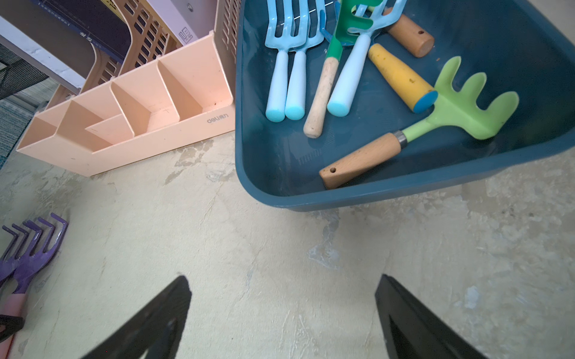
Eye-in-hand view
So is the wooden handle at (x=382, y=148) closer to the fingertips, or the yellow handle at (x=412, y=87)? Return JSON.
Answer:
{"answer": "wooden handle"}
